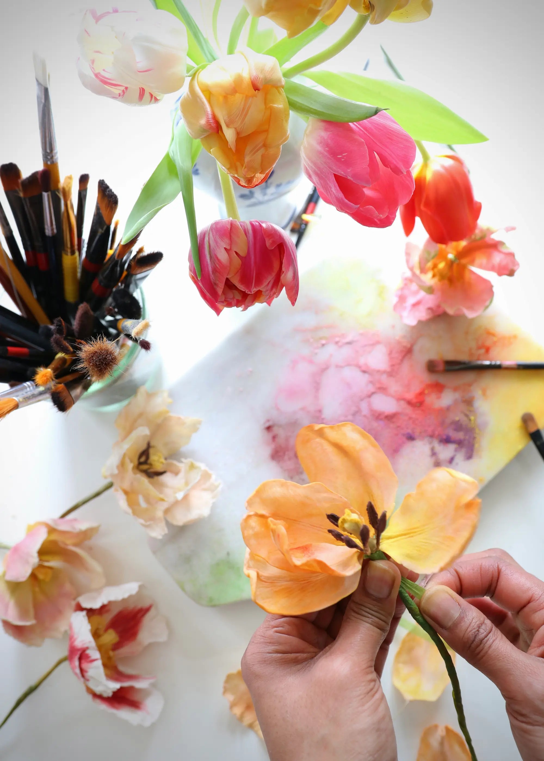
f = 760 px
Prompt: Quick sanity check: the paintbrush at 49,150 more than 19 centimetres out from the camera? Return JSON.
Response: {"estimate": true}

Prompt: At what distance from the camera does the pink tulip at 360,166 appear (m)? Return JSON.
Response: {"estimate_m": 0.344}

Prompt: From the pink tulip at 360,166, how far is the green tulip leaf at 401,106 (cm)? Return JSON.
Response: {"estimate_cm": 7.8}

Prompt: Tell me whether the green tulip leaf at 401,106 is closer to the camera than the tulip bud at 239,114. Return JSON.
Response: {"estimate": false}

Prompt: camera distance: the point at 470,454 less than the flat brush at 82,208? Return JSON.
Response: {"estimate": false}

